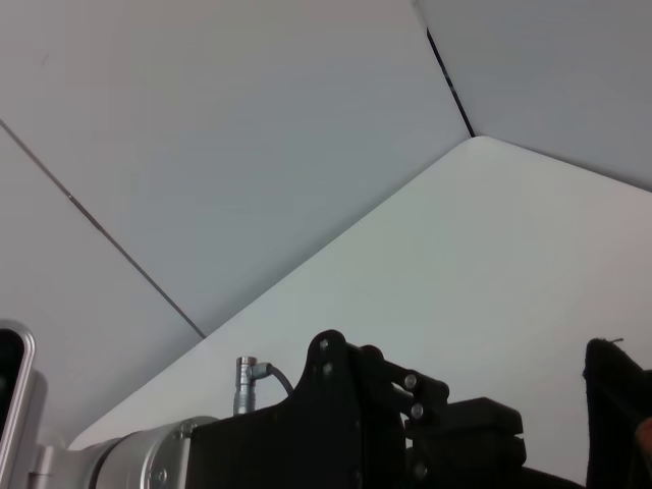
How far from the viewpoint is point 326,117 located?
2.193 feet

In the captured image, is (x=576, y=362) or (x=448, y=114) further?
(x=448, y=114)

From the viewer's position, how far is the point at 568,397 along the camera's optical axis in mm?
424

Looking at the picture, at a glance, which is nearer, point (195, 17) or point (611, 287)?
point (611, 287)

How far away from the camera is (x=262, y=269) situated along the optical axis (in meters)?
0.710

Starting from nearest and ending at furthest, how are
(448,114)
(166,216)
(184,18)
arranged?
(184,18) → (166,216) → (448,114)

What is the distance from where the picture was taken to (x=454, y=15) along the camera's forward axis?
61.2 centimetres

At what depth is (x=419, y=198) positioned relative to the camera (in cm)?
69.9

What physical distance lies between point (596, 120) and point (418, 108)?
226 millimetres

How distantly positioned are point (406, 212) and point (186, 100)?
0.263 meters

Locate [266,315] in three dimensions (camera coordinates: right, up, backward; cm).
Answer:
(-7.3, -7.7, -67.8)

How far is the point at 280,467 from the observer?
21.1 cm

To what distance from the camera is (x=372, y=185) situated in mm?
726

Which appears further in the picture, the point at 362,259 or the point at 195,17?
the point at 362,259

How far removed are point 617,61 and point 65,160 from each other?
0.478 meters

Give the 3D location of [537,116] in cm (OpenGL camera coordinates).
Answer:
(19.9, 12.6, -60.5)

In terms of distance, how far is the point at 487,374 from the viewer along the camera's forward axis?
18.58 inches

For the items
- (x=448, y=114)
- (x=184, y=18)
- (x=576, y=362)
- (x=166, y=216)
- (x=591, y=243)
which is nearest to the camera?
(x=576, y=362)

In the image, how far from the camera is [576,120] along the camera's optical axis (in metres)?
0.557

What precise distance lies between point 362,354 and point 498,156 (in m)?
0.523

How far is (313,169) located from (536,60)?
0.256m

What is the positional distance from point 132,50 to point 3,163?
154 millimetres

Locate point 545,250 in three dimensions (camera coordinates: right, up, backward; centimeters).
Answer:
(18.4, -0.4, -53.8)
